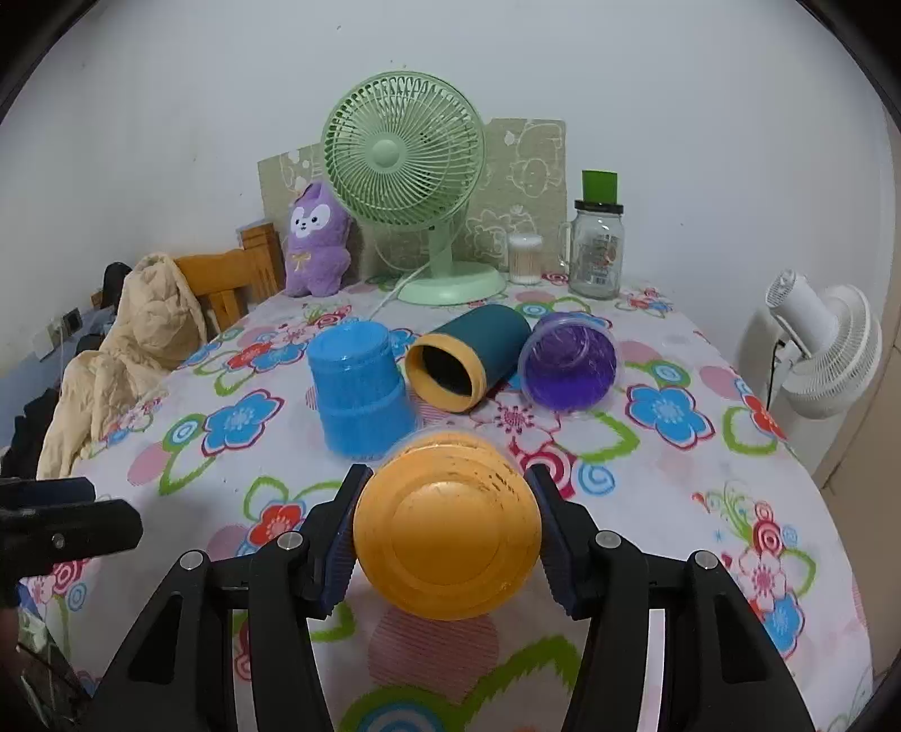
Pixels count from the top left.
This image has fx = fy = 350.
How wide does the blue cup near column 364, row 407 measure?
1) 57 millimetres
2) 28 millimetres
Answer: 1
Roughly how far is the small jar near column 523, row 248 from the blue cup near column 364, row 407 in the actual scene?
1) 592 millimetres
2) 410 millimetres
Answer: 2
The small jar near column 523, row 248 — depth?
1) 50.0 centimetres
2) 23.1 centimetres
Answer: 1
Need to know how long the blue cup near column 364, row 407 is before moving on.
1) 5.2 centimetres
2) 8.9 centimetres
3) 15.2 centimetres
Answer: 2
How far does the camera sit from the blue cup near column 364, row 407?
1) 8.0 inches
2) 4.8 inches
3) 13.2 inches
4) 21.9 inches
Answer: 1
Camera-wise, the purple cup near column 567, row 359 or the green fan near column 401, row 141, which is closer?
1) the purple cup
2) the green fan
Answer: 1
